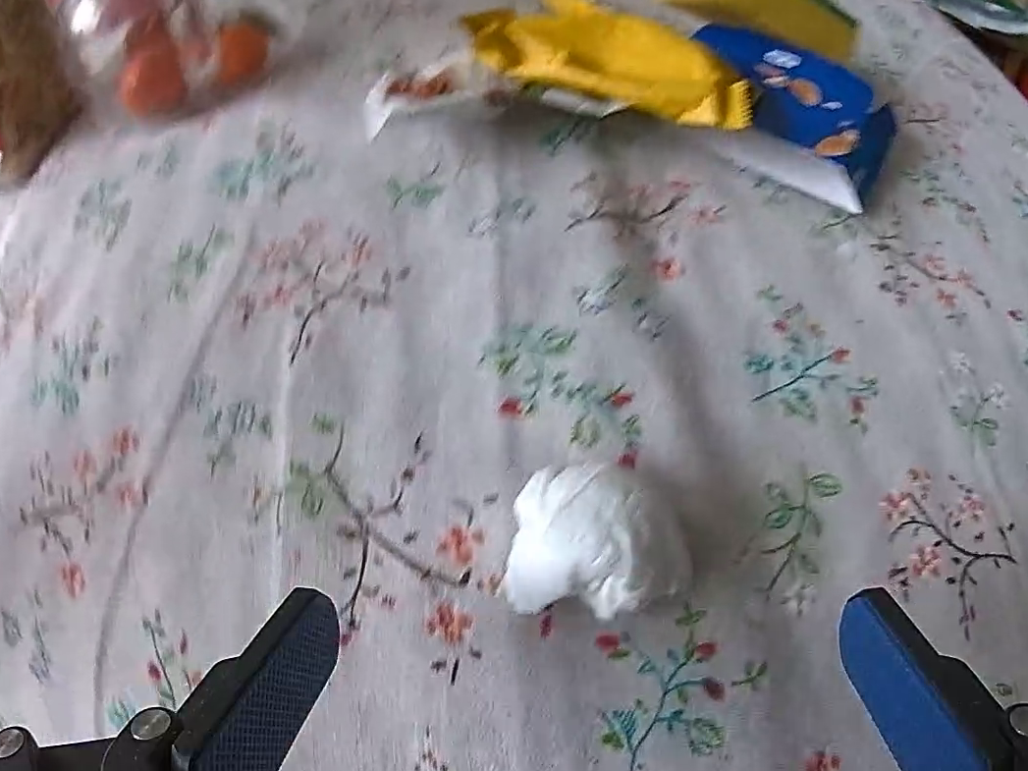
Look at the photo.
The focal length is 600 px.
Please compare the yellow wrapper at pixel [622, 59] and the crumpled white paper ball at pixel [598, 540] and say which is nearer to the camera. The crumpled white paper ball
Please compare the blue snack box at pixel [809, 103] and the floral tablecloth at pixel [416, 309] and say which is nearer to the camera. The floral tablecloth
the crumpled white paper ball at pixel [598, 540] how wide 0.040 m
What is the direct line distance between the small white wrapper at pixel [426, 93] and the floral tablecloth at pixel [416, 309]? 0.087 m
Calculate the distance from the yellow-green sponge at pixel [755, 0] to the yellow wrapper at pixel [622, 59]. 0.071 m
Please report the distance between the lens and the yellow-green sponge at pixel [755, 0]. 0.209 m
